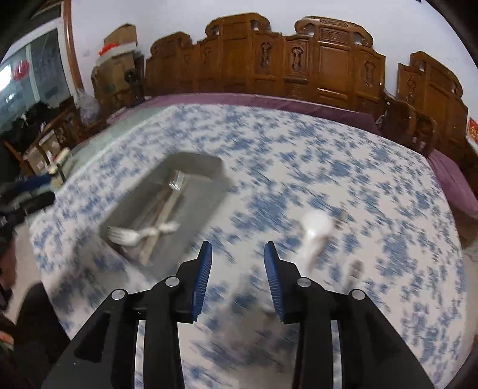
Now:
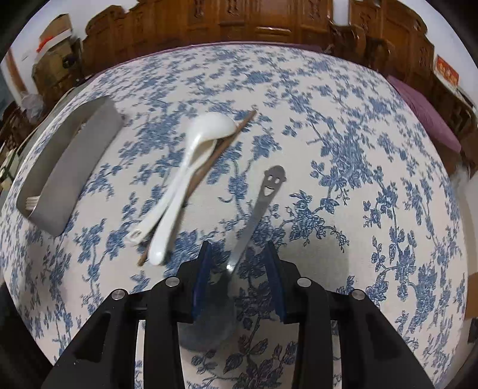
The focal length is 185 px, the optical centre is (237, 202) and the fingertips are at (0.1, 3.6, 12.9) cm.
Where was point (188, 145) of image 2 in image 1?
[306, 236]
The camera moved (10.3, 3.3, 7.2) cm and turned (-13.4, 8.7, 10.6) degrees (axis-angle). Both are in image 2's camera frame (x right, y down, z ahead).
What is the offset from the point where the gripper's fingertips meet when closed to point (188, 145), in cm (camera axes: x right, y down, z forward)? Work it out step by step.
In image 1: (306, 236)
Lens distortion: too large to triangulate
Depth ~ 17.0 cm
Right of the camera ~ -4.8 cm
Down from the camera ~ -5.5 cm
Offset = (right, down, depth) - fingertips = (-4.8, -5.5, 17.0) - (0.1, 3.6, 12.9) = (-4.9, -9.1, 4.1) cm
Between the fingers? no
